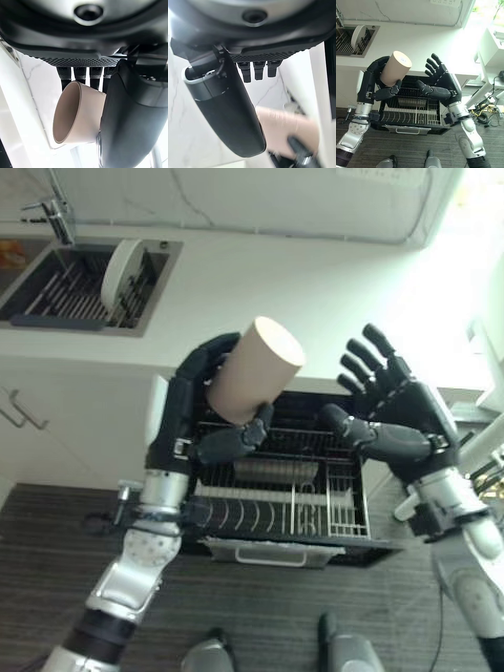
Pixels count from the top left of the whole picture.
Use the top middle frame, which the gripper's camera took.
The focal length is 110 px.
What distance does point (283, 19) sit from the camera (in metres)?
0.046

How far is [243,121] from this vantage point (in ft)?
0.226

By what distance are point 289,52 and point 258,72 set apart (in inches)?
4.54

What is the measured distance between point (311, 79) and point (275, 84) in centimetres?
54.1

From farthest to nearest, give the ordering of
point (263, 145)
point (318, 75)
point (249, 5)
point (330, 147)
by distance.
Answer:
1. point (330, 147)
2. point (318, 75)
3. point (263, 145)
4. point (249, 5)

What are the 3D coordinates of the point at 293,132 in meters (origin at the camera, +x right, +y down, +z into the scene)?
(0.078, 0.092, 0.204)

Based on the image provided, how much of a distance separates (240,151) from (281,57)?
80 millimetres

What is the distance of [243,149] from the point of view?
0.082 meters

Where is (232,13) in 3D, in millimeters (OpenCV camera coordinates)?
(-7, -27, 41)

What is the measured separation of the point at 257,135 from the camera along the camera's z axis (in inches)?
3.15

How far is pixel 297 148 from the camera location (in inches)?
8.04

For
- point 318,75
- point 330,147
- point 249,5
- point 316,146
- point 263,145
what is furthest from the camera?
point 330,147

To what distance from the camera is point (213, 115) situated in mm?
63

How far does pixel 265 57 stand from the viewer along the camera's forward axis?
0.277 ft

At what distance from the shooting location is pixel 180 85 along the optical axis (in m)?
0.775

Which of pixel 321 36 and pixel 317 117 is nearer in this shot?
pixel 321 36

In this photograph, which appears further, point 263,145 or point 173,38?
point 263,145

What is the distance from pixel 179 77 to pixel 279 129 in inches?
32.56

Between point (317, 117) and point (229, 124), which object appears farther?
point (317, 117)

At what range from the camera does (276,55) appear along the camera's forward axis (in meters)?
0.075

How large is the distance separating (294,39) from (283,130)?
0.192m

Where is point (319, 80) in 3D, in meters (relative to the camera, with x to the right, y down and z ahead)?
(0.197, -0.009, 0.328)

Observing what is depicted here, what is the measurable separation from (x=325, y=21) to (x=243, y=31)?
3.5 centimetres
